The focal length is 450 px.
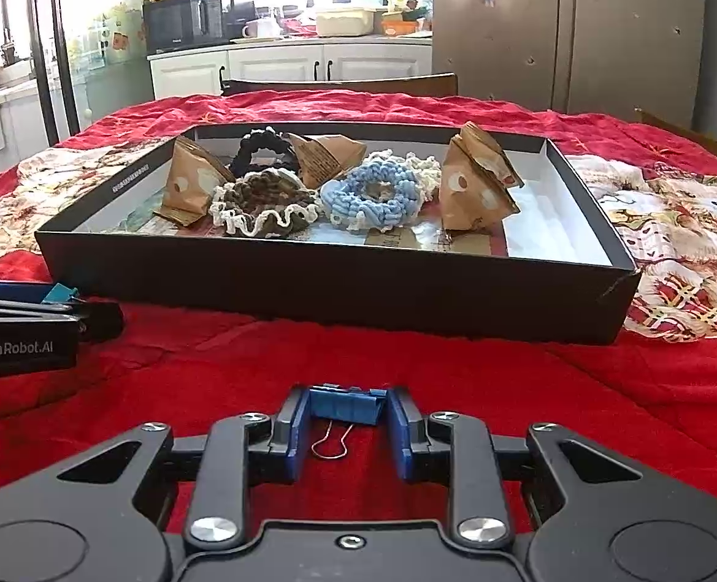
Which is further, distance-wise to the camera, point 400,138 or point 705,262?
point 400,138

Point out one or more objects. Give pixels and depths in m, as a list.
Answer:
- blue binder clip (347, 403): 0.147 m
- tray (328, 291): 0.203 m

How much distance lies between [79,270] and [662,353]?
0.311 metres

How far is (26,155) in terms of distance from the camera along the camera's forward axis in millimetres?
2074

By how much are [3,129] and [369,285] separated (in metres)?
3.009

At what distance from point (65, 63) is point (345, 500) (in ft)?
6.842

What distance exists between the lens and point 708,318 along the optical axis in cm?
20.1

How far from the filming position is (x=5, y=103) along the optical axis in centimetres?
193.8

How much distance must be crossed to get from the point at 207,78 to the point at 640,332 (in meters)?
2.097

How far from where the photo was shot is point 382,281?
195 mm

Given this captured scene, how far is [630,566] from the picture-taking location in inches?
1.68

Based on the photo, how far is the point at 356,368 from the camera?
0.619 ft

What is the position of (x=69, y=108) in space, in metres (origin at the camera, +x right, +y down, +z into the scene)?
(-1.239, -0.783, 1.566)

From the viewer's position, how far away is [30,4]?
1186mm

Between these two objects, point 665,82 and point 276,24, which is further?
point 276,24

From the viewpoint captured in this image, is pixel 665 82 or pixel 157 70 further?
pixel 157 70

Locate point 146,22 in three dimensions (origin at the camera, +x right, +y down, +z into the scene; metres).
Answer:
(-1.030, -1.308, 1.775)

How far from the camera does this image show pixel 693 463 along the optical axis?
13.3 centimetres
